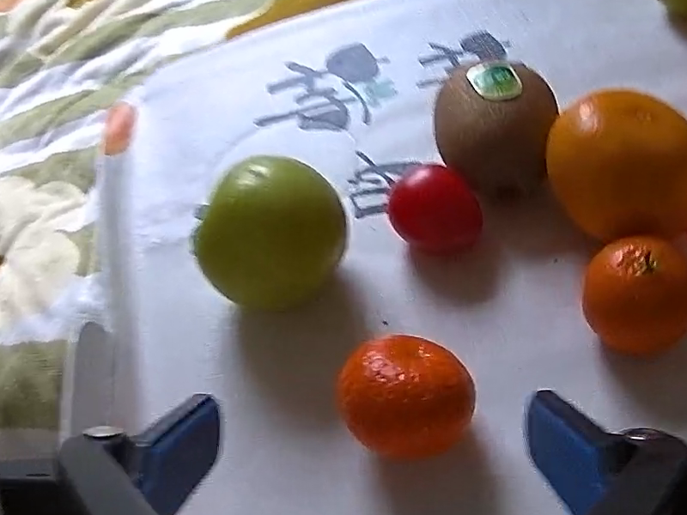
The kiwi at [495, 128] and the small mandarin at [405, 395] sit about 4 inches from each other.
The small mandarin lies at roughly 7 inches from the camera.
